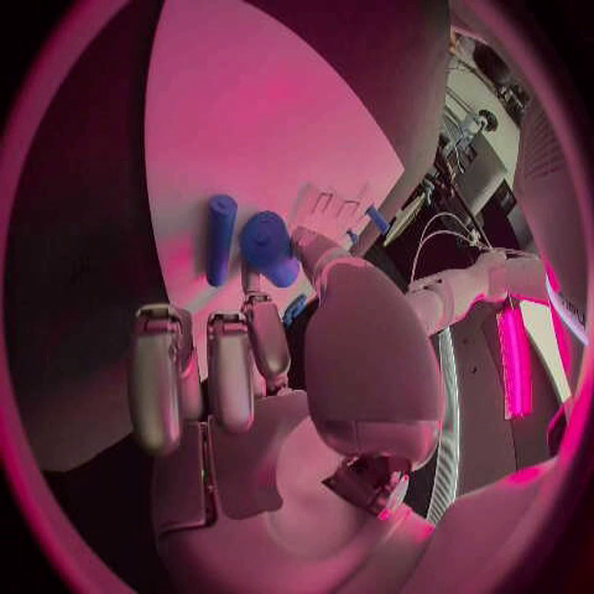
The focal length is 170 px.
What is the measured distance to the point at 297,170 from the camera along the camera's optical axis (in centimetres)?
10.5

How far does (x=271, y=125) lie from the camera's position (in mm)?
69

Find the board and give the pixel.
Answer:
(248,111)

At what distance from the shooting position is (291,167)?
9.9 cm

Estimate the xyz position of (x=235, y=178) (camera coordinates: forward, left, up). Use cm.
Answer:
(8.0, 3.1, 5.2)

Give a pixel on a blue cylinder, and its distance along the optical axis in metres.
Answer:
(220, 239), 0.082 metres

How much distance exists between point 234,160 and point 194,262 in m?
0.059

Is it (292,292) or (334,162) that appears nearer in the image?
(334,162)

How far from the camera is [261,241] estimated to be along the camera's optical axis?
4.33 inches

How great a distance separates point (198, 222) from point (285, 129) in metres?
0.065

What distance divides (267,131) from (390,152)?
0.644 ft

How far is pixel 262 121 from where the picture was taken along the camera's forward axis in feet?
0.213

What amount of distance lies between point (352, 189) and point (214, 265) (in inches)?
6.64

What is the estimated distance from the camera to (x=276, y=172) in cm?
9.5

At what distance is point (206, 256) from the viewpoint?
0.338 ft

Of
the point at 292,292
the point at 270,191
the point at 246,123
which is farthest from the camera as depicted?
the point at 292,292

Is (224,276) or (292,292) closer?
(224,276)

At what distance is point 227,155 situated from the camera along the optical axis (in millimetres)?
66

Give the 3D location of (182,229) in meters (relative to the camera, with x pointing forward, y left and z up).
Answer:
(0.076, 0.060, 0.029)
